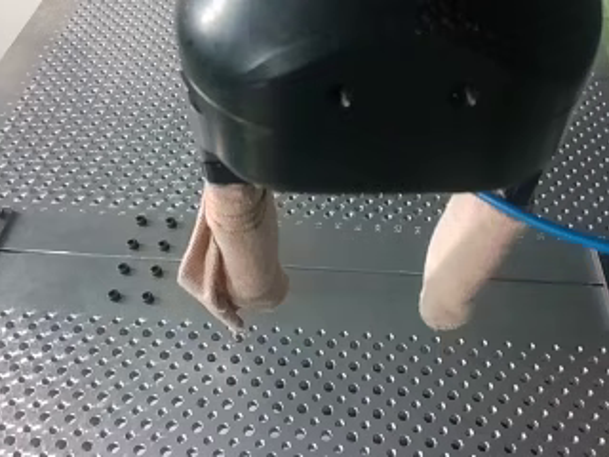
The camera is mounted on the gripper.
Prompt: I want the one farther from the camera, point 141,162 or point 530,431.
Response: point 141,162

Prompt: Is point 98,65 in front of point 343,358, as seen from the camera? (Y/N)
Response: N

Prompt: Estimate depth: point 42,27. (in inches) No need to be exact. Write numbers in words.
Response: thirty-two inches

